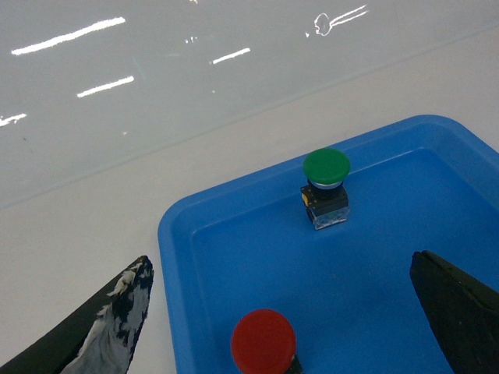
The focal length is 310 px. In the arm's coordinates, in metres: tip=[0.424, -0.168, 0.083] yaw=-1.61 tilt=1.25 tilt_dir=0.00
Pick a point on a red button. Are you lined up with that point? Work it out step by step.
Red button: pixel (263, 339)
Where the gripper would land if lowered vertically: (296, 344)
Offset right in the image ≈ -0.018 m
Offset up in the image ≈ 0.003 m
Image right, in the arm's axes = (cos(yaw), sin(yaw)) = (cos(-1.61), sin(-1.61)) = (-0.039, -0.999)
Image up, in the arm's axes = (-sin(yaw), cos(yaw)) = (0.999, -0.039)
Move = offset right × image right + offset up × image up = -0.018 × (-0.039, -0.999) + 0.003 × (0.999, -0.039) = (0.004, 0.018) m
Target = tip + move = (0.424, -0.168) + (0.004, 0.018) = (0.428, -0.150) m
Distance to move = √(0.004² + 0.018²) = 0.018 m
Lined up (within 0.02 m)? 0.018 < 0.02, so yes
